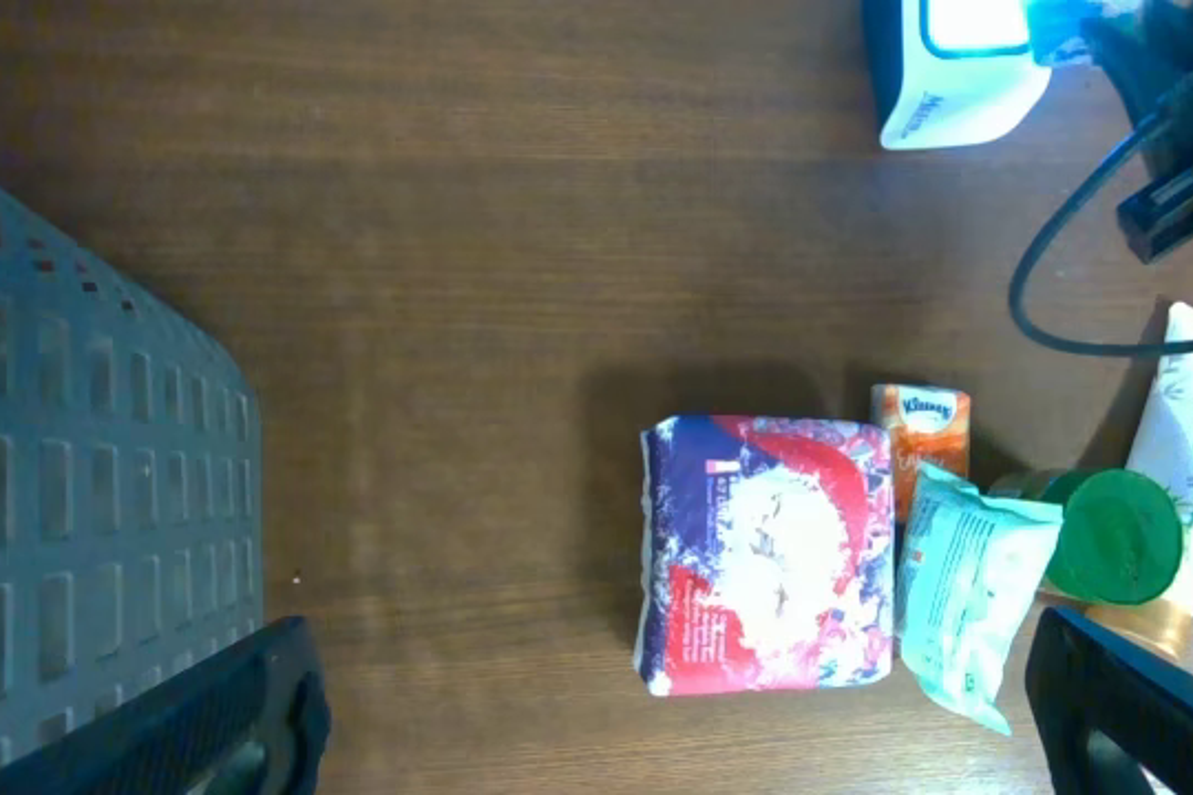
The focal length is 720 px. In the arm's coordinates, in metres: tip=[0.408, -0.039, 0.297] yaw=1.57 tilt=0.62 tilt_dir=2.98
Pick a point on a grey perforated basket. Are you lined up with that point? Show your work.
Grey perforated basket: pixel (115, 431)
Spot straight below the gripper: (615, 544)
Error right in the picture ~ -0.175 m
Error up in the picture ~ 0.043 m
Picture right, in the arm's axes = (cos(yaw), sin(yaw)) = (cos(1.57), sin(1.57)) = (0.001, 1.000)
Picture up, in the arm's axes = (-sin(yaw), cos(yaw)) = (-1.000, 0.001)
Move = error right * picture right + error up * picture up = -0.175 * (0.001, 1.000) + 0.043 * (-1.000, 0.001) = (-0.043, -0.175) m
Target = tip + move = (0.408, -0.039) + (-0.043, -0.175) = (0.365, -0.214) m
Distance to move = sqrt((-0.043)**2 + (-0.175)**2) = 0.180 m
Lined up (within 0.02 m)? 0.180 >= 0.02, so no
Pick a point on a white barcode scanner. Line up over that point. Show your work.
White barcode scanner: pixel (959, 78)
Spot straight below the gripper: (615, 544)
Error right in the picture ~ 0.182 m
Error up in the picture ~ 0.254 m
Picture right, in the arm's axes = (cos(yaw), sin(yaw)) = (cos(1.57), sin(1.57)) = (0.001, 1.000)
Picture up, in the arm's axes = (-sin(yaw), cos(yaw)) = (-1.000, 0.001)
Move = error right * picture right + error up * picture up = 0.182 * (0.001, 1.000) + 0.254 * (-1.000, 0.001) = (-0.254, 0.182) m
Target = tip + move = (0.408, -0.039) + (-0.254, 0.182) = (0.154, 0.143) m
Distance to move = sqrt((-0.254)**2 + 0.182**2) = 0.312 m
Already lined up (within 0.02 m)? 0.312 >= 0.02, so no
